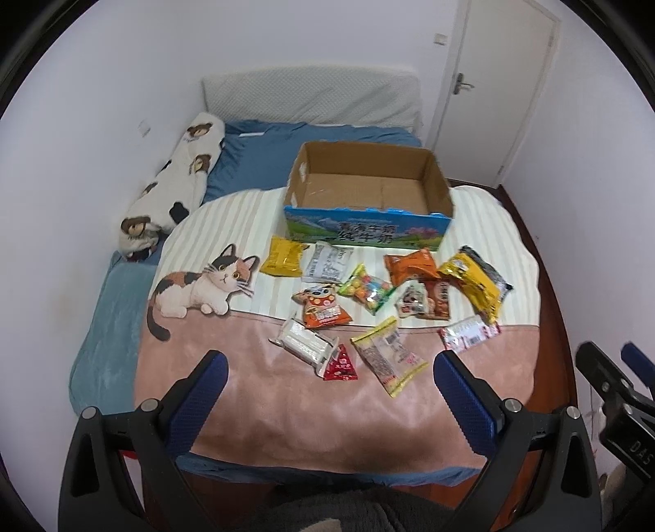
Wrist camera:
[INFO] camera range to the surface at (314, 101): 55.0 in.
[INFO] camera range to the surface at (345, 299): 18.5 in.
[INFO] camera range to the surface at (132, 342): 24.7 in.
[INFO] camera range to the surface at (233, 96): 51.9 in.
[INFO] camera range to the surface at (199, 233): 21.9 in.
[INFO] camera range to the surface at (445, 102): 54.2 in.
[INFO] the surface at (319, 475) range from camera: 20.5 in.
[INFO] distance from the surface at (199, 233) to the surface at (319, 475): 27.6 in.
